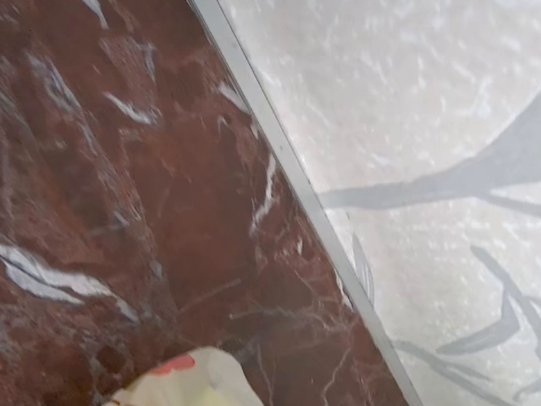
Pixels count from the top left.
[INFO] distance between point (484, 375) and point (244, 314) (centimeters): 29
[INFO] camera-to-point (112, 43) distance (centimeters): 31
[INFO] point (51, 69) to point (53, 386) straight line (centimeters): 17
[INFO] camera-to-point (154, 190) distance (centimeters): 33
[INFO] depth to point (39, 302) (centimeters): 28
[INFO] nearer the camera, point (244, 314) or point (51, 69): point (51, 69)
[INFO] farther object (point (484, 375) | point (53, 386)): point (484, 375)
